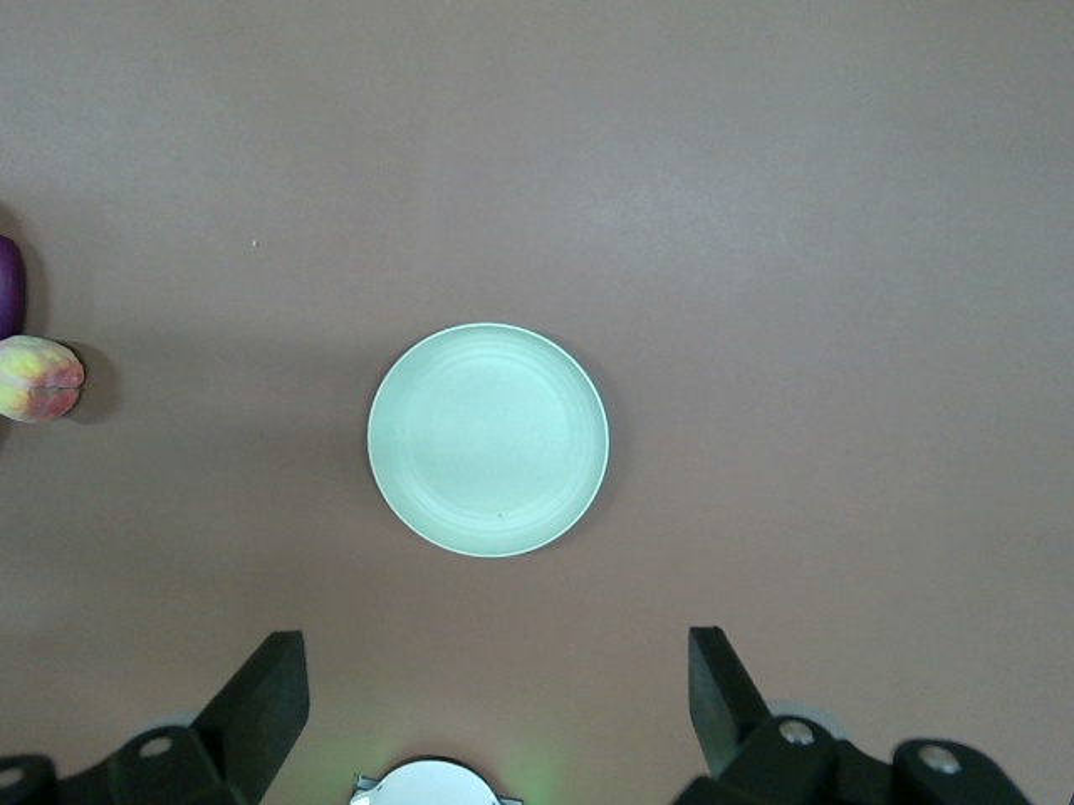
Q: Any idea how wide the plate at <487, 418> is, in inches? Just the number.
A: 8.8
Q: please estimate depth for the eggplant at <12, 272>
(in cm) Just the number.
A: 58.3
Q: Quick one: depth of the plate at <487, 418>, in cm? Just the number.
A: 61.6
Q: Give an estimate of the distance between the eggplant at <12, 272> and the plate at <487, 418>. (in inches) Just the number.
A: 17.7
